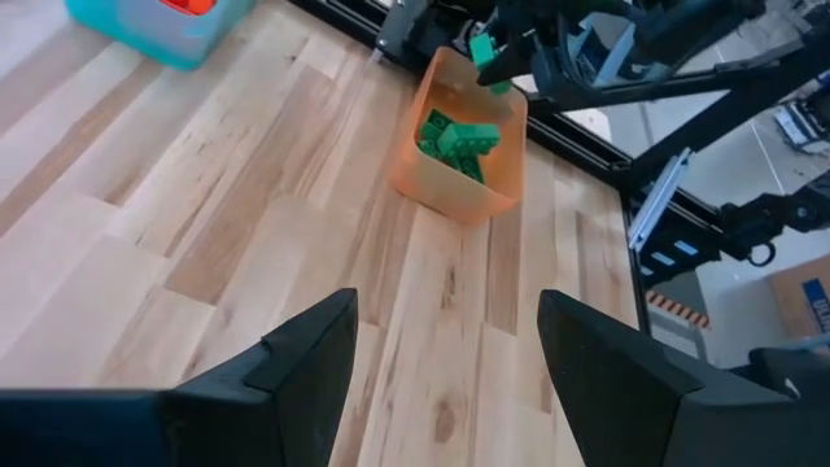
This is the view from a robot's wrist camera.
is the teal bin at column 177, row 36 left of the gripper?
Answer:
Yep
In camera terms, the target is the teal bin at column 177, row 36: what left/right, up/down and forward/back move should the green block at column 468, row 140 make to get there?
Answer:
Left: 265 mm, then up: 72 mm, then back: 83 mm
